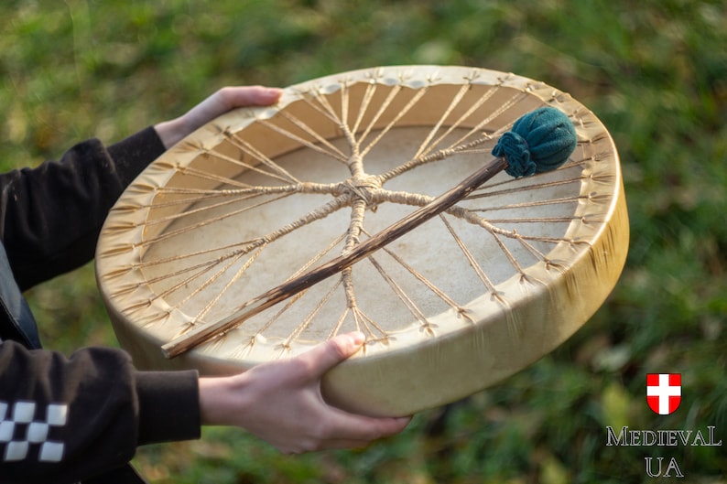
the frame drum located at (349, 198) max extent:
0.51 metres
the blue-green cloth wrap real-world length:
0.08 metres
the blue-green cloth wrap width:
0.05 metres
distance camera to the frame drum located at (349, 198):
1.28 metres
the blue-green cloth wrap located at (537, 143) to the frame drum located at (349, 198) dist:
0.20 metres
